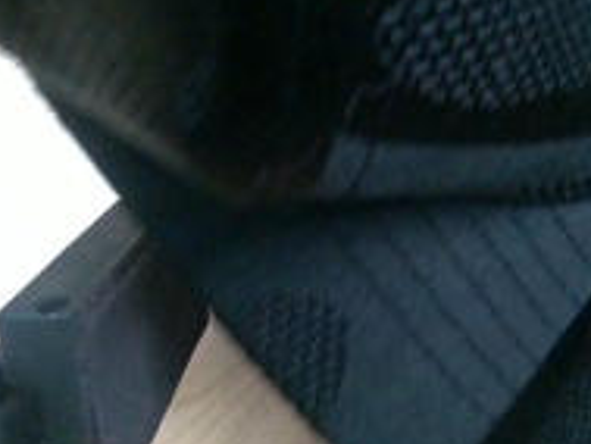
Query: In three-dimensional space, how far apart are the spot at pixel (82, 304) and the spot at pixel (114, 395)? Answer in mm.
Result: 12 mm.
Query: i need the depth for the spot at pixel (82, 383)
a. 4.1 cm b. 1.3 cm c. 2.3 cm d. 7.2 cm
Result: d. 7.2 cm
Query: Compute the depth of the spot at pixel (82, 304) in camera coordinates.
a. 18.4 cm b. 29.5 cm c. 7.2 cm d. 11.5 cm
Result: c. 7.2 cm
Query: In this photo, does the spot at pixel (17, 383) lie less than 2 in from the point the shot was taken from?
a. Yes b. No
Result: b. No
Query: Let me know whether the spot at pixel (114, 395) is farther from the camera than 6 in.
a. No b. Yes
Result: a. No
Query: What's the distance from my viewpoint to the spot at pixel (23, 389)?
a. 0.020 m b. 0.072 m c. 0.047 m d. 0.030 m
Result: b. 0.072 m
